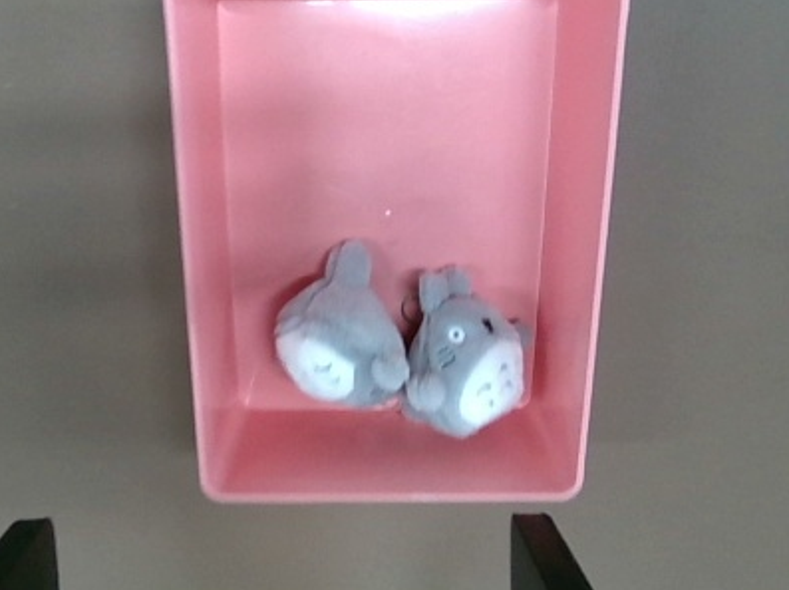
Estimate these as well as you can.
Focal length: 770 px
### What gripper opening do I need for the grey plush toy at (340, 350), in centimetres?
7.4 centimetres.

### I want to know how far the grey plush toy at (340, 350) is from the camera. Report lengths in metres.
0.483 metres.

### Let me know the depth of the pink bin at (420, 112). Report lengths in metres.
0.511 metres.

